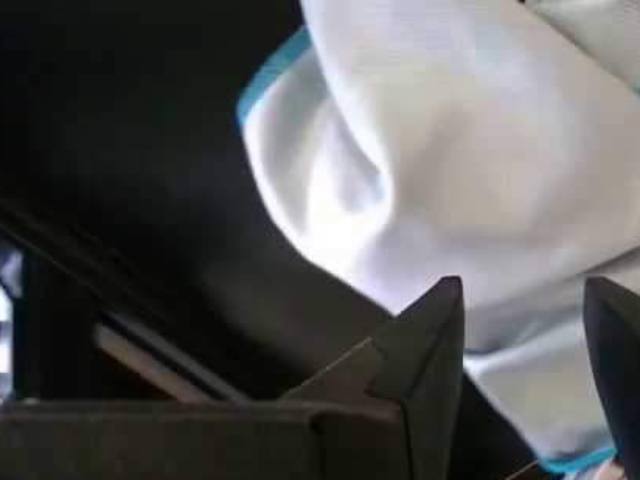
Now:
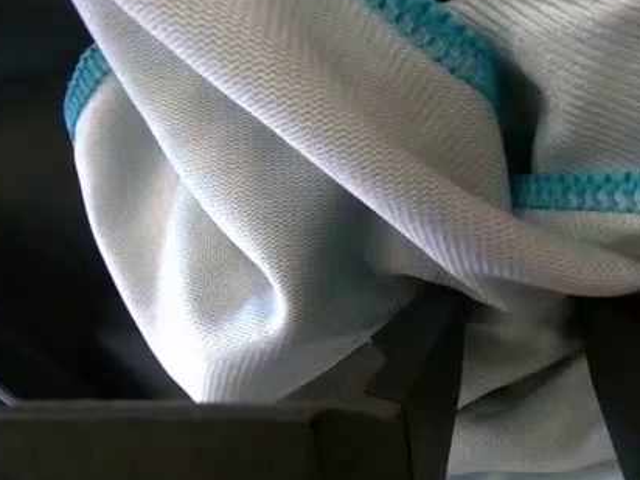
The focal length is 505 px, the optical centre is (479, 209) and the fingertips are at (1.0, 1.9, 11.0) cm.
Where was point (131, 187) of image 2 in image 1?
[289, 144]
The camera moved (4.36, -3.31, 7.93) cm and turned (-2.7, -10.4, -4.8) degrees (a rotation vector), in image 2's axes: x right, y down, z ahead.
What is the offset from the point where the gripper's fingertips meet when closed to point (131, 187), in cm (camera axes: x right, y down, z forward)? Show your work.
In image 1: (289, 144)
Lens distortion: small
Without the rotation = (289, 144) rotated by (2.7, 10.4, 4.8) degrees = (394, 112)
Shift in x = 394 - 131 = 263 px
Pixels from centre = 394 - 479 = -85 px
Depth = (focal length * move right - pixels from centre * move ahead) / shift = (505 * 4.36 - (-85) * 7.93) / 263 = (2201.8 - (-674.05)) / 263 = 2875.85 / 263 = 10.9 cm
Right of the camera = (x - centre x) * depth / focal length = (131 - 479) * 10.9 / 505 = -7.5 cm
Down from the camera = (y - centre y) * depth / focal length = (187 - 209) * 10.9 / 505 = -0.5 cm
From the fingertips = (right, down, depth) - fingertips = (-7.5, -0.5, 10.9) - (1.0, 1.9, 11.0) = (-8.5, -2.4, -0.1) cm
If I closed now, would that point be between the fingertips? no
